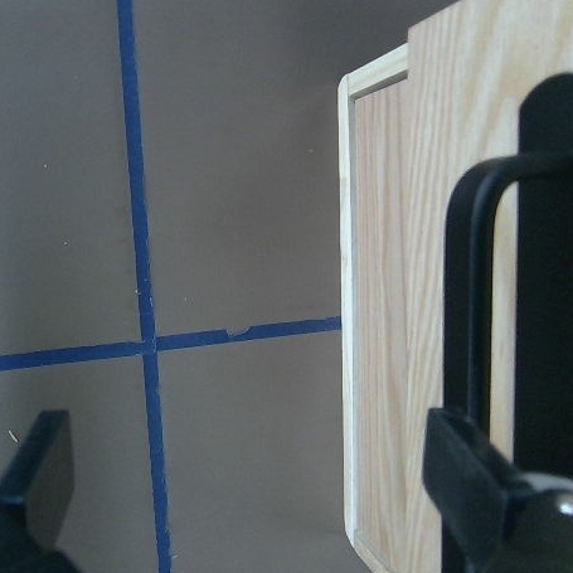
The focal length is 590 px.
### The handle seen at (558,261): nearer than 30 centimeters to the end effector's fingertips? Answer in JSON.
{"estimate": true}

